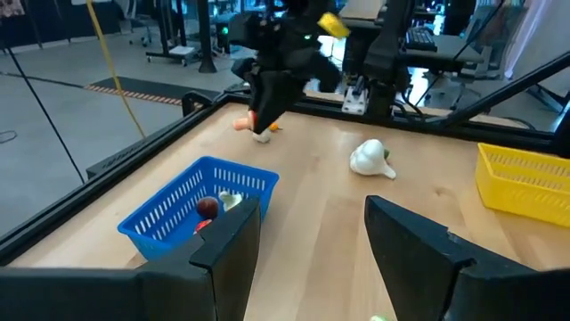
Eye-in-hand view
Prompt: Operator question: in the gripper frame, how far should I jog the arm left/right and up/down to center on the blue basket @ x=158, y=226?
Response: left 6.1in; down 4.7in

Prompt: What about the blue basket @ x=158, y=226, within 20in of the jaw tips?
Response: yes

